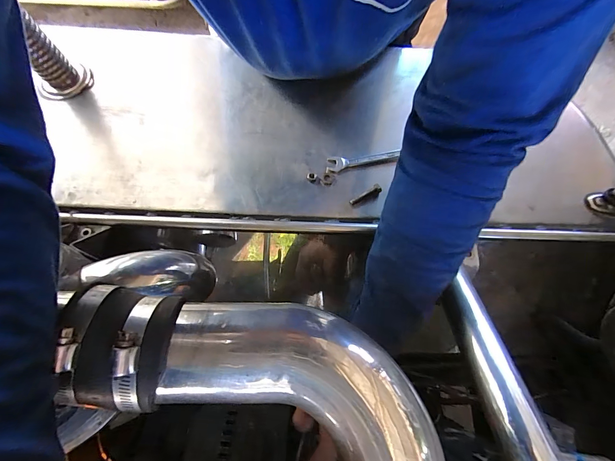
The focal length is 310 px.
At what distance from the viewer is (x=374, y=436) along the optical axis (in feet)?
0.59

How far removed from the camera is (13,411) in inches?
4.72

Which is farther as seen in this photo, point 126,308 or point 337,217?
point 337,217

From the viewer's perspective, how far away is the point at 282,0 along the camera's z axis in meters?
0.26

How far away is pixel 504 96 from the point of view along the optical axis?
0.23 m

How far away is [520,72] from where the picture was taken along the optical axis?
212 mm

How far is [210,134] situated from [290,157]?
120mm

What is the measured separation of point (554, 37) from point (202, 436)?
1.635ft

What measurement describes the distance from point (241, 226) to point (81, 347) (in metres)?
0.24

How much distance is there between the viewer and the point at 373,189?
40.3cm

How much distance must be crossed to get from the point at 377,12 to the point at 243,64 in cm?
29.4

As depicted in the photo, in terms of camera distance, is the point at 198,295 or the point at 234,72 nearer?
the point at 198,295

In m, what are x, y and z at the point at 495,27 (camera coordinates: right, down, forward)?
(0.121, -0.131, 0.198)

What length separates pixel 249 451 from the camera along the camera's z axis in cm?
35.6

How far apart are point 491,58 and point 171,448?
49.3cm

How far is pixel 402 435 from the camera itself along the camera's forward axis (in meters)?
0.18

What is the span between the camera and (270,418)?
0.37m

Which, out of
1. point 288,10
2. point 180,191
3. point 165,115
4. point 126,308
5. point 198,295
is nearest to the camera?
point 126,308

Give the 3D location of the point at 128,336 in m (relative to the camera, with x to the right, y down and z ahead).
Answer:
(-0.099, 0.059, 0.171)

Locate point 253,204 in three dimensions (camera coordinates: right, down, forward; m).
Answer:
(-0.070, -0.033, 0.400)

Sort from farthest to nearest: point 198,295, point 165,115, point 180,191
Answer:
point 165,115
point 180,191
point 198,295

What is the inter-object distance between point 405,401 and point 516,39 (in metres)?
0.24

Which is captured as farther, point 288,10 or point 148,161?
point 148,161
